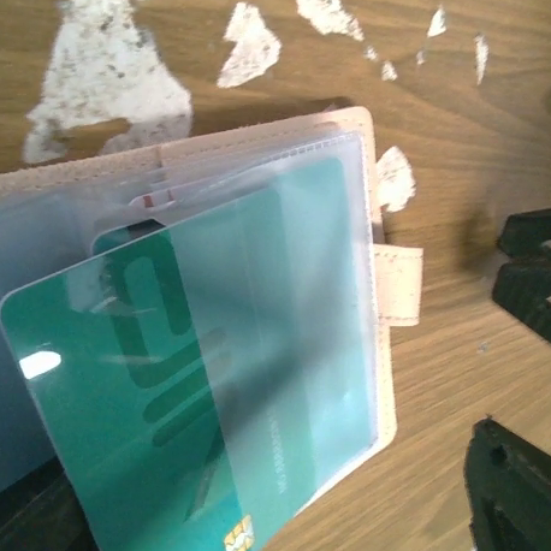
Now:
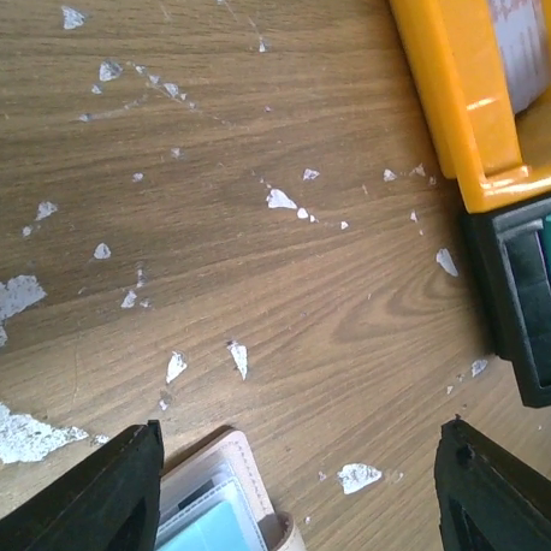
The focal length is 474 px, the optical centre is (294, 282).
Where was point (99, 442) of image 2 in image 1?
[367, 55]
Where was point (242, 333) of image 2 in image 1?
[488, 33]
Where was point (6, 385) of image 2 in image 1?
out of view
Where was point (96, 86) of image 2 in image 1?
out of view
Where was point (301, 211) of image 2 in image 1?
out of view
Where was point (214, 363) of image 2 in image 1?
[464, 47]
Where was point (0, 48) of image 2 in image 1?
out of view
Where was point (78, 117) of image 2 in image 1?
out of view
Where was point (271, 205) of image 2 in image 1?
out of view
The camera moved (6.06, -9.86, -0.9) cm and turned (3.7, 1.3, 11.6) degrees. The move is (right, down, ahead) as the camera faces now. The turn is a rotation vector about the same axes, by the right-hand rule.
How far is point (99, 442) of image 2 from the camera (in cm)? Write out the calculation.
Match in image 1: (367, 55)
Lens distortion: small
Without the rotation = (367, 55) rotated by (-3.7, -1.3, -11.6) degrees = (312, 83)
Shift in y = 83 - 442 = -359 px
Pixels from centre = 83 - 282 = -199 px
Depth = (focal length * move down - pixels from centre * move ahead) / shift = (474 * (-9.86) - (-199) * (-0.9)) / (-359) = (-4673.64 - 179.1) / (-359) = -4852.74 / (-359) = 13.5 cm
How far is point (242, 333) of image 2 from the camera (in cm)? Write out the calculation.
Match in image 1: (488, 33)
Lens distortion: small
Without the rotation = (488, 33) rotated by (-3.7, -1.3, -11.6) degrees = (421, 41)
Shift in y = 41 - 333 = -292 px
Pixels from centre = 41 - 282 = -241 px
Depth = (focal length * move down - pixels from centre * move ahead) / shift = (474 * (-9.86) - (-241) * (-0.9)) / (-292) = (-4673.64 - 216.9) / (-292) = -4890.54 / (-292) = 16.7 cm
